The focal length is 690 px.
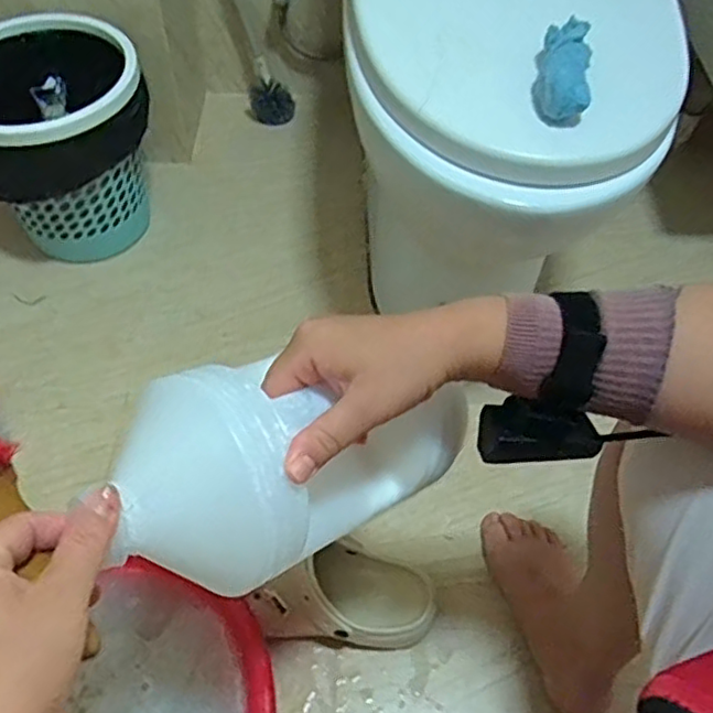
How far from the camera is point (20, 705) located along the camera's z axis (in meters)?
0.28

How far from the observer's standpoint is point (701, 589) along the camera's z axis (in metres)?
0.44

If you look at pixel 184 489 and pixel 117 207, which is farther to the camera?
pixel 117 207

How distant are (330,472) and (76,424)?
56.0 cm

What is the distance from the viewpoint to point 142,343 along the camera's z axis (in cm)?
98.1

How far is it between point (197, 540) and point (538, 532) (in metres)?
0.56

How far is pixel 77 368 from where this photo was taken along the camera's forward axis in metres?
0.95

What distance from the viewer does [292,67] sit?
1233 mm

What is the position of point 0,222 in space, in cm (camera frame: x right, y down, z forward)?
(-58.2, -22.0, 110.6)

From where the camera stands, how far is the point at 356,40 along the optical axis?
709 mm

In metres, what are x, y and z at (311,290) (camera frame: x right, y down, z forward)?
(-0.069, -0.101, 1.049)

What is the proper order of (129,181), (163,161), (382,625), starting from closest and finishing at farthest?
(382,625)
(129,181)
(163,161)

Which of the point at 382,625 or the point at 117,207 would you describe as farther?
the point at 117,207

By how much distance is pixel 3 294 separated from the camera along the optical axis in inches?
39.51

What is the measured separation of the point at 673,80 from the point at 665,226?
50.8 cm

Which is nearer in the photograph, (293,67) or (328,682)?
(328,682)

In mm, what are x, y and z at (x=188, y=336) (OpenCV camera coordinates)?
(-243, -29, 991)

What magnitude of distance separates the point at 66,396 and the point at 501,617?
62.3 centimetres

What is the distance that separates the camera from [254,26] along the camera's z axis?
3.904 feet

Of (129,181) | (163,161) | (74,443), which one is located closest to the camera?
(74,443)

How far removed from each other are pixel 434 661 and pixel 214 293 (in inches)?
23.52

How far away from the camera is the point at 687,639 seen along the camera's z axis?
1.478ft

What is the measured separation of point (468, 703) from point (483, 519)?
0.673 ft
